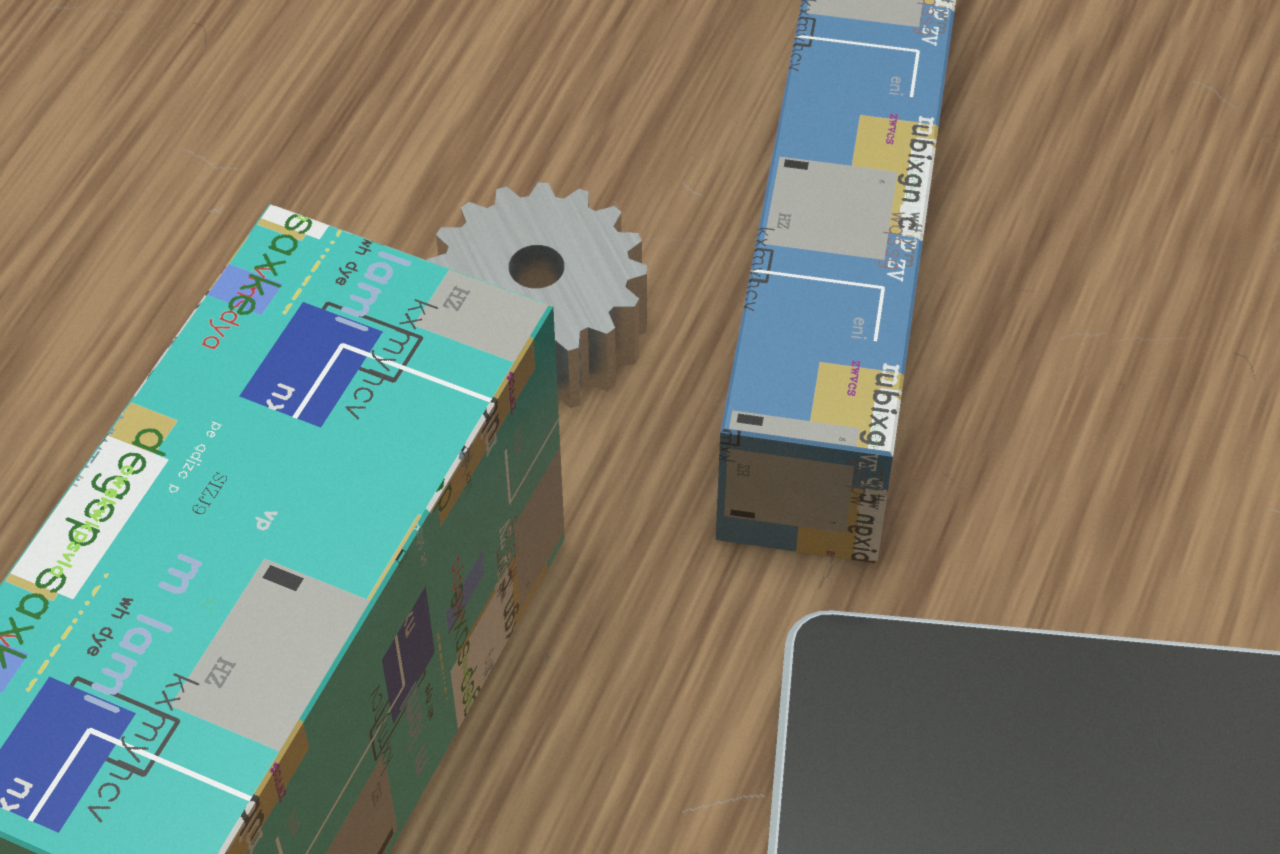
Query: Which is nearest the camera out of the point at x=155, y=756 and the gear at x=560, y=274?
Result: Looking at the point at x=155, y=756 and the gear at x=560, y=274, what sits nearer the lens is the point at x=155, y=756.
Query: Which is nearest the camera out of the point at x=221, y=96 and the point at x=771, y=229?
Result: Looking at the point at x=221, y=96 and the point at x=771, y=229, what sits nearer the lens is the point at x=771, y=229.
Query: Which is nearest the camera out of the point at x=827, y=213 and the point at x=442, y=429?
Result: Looking at the point at x=827, y=213 and the point at x=442, y=429, what sits nearer the lens is the point at x=442, y=429.
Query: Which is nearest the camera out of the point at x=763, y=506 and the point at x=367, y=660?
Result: Looking at the point at x=763, y=506 and the point at x=367, y=660, what sits nearer the lens is the point at x=367, y=660.
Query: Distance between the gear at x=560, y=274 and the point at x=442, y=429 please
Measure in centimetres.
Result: A straight line from the gear at x=560, y=274 to the point at x=442, y=429 would be 12.9 centimeters long.
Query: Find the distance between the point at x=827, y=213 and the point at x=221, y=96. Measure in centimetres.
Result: The distance separating the point at x=827, y=213 and the point at x=221, y=96 is roughly 18.5 centimeters.
